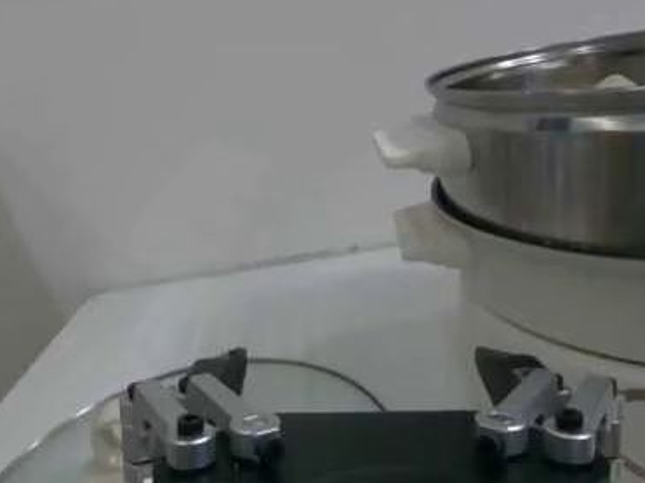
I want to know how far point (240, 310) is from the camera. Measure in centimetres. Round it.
About 60 centimetres from the camera.
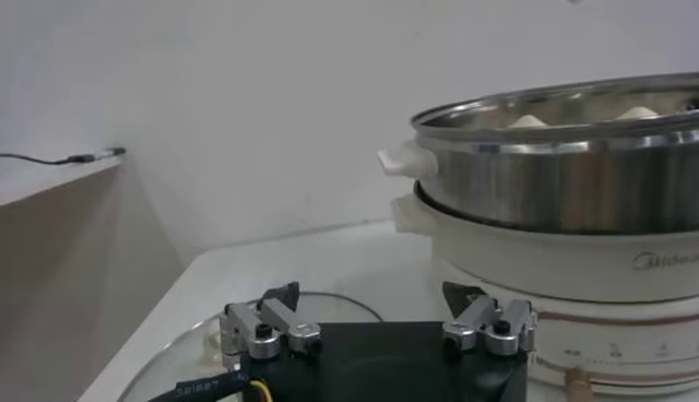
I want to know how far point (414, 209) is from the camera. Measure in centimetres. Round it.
About 36 centimetres from the camera.
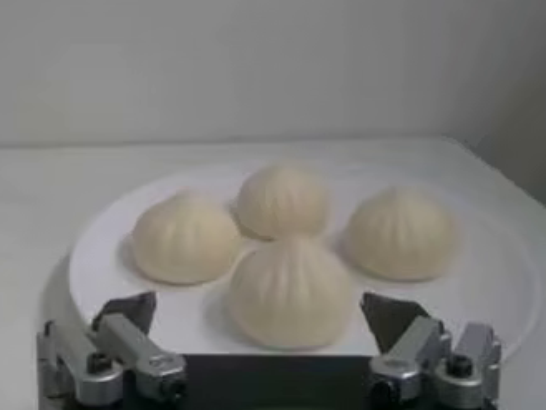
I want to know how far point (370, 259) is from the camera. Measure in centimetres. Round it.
About 39 centimetres from the camera.
